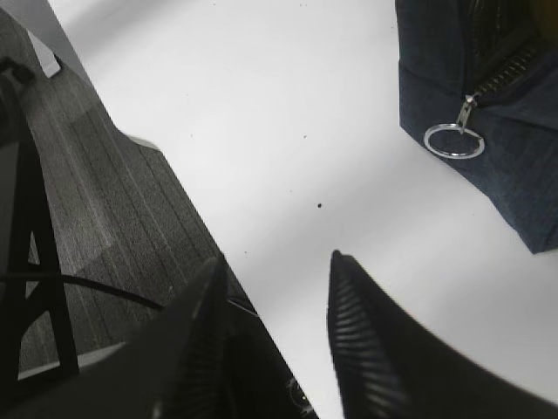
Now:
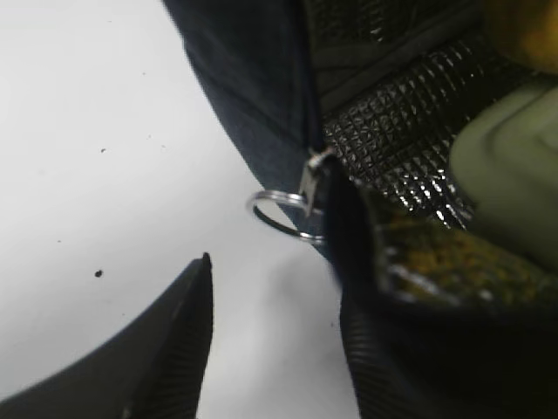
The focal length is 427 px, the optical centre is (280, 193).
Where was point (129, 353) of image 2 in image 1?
on the gripper
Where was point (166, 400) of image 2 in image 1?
on the gripper
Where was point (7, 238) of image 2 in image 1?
[251, 193]
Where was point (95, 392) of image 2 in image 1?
on the gripper
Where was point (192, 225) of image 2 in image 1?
[366, 172]
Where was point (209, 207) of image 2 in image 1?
[376, 160]
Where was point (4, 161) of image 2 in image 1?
[238, 150]
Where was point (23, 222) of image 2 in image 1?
[259, 183]
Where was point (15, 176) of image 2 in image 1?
[247, 158]
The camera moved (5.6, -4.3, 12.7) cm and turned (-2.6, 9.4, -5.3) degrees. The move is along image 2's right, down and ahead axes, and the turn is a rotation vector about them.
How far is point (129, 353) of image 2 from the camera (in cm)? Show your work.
Match in image 1: it moves with the camera, so can't triangulate
Estimated depth ≈ 7.3 cm
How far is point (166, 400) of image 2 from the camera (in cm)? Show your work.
Match in image 1: it moves with the camera, so can't triangulate
Estimated depth ≈ 7.4 cm
